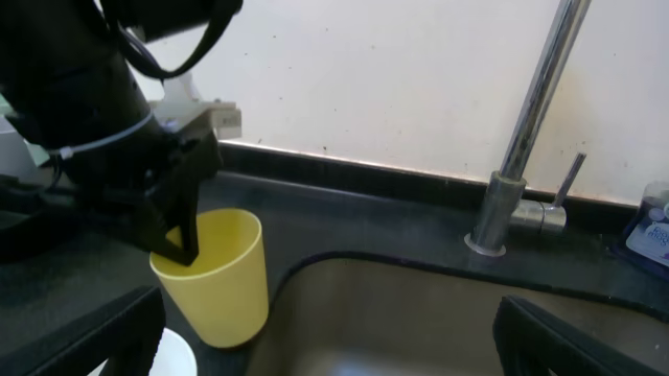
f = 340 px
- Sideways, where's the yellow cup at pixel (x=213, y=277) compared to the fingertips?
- Probably 7.3 centimeters left.
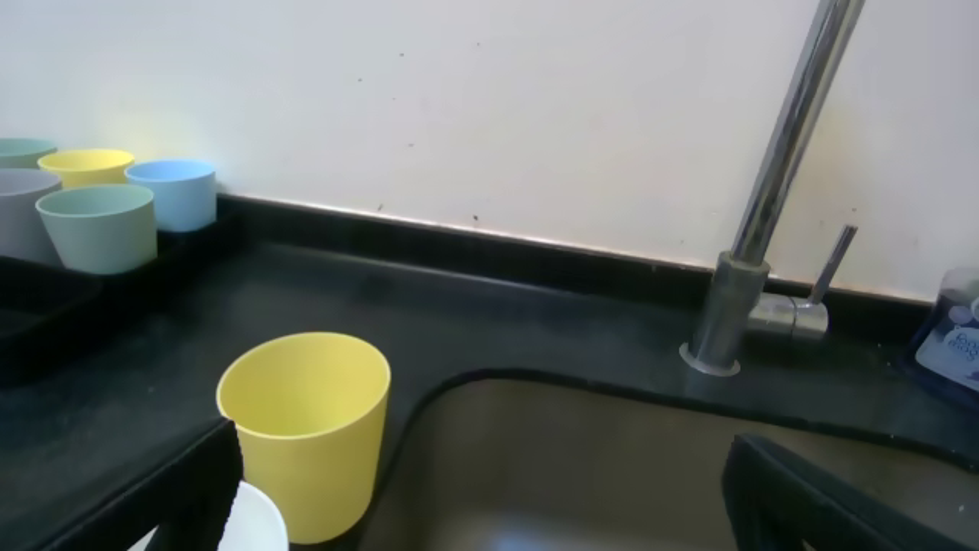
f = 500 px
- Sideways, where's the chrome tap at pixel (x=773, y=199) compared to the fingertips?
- Probably 19.8 centimeters right.
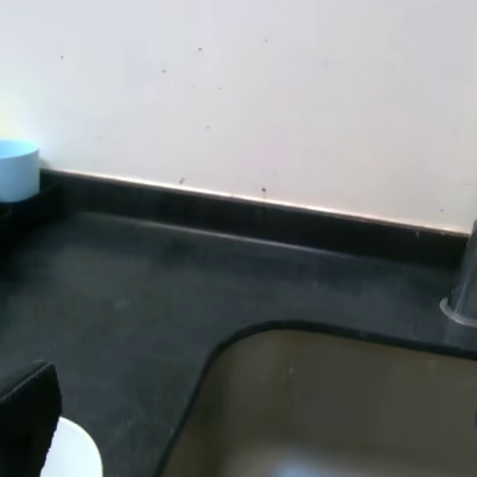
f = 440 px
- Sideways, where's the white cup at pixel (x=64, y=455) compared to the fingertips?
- Probably 11.9 centimeters left.
